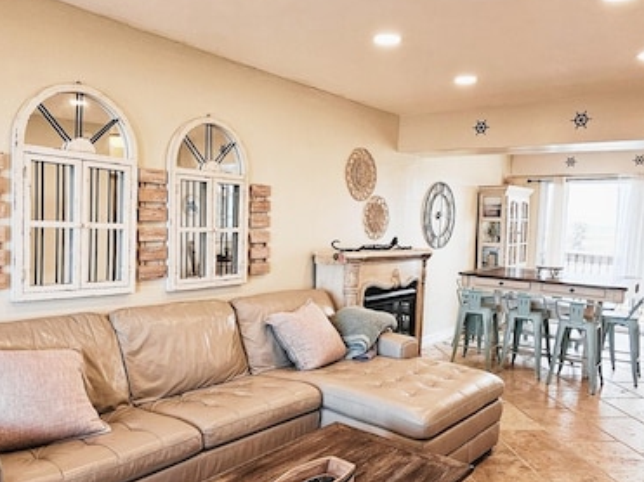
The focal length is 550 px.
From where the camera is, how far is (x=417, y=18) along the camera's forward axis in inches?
111

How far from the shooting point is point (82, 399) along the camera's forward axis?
2351 millimetres

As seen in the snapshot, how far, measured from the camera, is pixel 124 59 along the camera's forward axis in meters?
3.12

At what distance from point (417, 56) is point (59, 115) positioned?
6.90ft

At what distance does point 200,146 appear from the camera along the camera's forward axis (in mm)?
3600

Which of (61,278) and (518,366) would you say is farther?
(518,366)

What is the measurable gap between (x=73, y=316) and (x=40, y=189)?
66 cm

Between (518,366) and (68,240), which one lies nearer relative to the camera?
(68,240)

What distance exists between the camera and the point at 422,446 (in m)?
2.75

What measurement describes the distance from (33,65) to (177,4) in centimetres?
77

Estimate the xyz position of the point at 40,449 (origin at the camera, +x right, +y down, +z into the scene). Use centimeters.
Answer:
(-112, 84, 216)

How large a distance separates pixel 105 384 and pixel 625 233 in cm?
694

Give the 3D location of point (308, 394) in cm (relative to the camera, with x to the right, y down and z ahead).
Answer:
(-8, 86, 304)

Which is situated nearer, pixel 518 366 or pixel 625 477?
pixel 625 477

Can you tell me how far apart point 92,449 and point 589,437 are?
10.4ft

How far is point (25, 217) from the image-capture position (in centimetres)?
266

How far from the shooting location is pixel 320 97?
4537mm

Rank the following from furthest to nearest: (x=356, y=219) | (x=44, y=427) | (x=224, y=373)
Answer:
(x=356, y=219) → (x=224, y=373) → (x=44, y=427)

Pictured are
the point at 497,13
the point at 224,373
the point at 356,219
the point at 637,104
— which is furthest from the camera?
the point at 356,219

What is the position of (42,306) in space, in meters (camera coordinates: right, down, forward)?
(-1.43, 0.33, 2.79)

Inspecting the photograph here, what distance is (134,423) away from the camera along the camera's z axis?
8.09ft

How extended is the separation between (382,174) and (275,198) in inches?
61.2

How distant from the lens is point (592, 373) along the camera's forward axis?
471 centimetres
